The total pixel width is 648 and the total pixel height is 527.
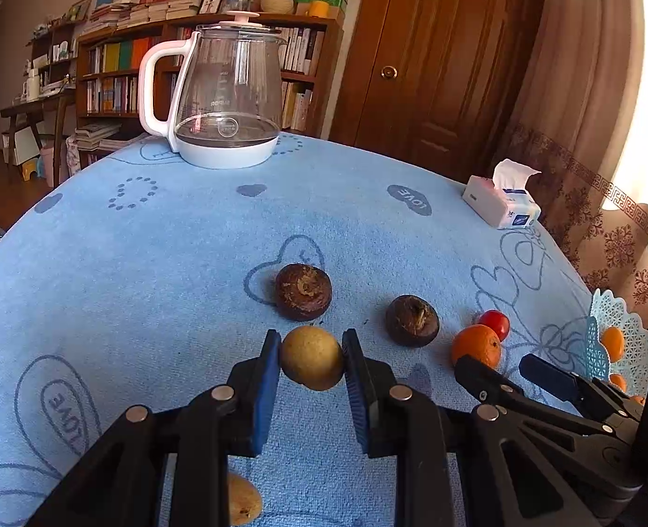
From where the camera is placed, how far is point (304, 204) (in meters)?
0.301

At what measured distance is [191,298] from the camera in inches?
7.11

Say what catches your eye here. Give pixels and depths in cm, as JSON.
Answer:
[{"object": "blue tablecloth", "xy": [173, 245], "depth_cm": 21.1}, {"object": "small yellow-brown fruit", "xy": [312, 364], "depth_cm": 10.6}]

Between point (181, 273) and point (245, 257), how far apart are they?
52mm

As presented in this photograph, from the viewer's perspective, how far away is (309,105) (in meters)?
1.073

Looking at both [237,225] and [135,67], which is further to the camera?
[135,67]

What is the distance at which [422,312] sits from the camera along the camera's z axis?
0.187 m

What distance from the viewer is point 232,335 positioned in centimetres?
17.0

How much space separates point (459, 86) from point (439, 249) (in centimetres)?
121.9

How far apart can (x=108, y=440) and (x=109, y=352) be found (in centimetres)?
11.1

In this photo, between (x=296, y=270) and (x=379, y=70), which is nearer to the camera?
(x=296, y=270)

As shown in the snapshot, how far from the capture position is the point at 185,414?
64 millimetres

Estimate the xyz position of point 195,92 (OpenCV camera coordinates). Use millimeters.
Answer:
(-157, -213, 287)

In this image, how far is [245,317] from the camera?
0.183 meters

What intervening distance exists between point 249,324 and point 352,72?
1.336 meters

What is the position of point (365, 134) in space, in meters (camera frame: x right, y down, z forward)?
(0.204, -0.619, 1.288)

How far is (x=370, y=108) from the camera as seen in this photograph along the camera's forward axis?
1.210 meters

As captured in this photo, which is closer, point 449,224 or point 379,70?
point 449,224
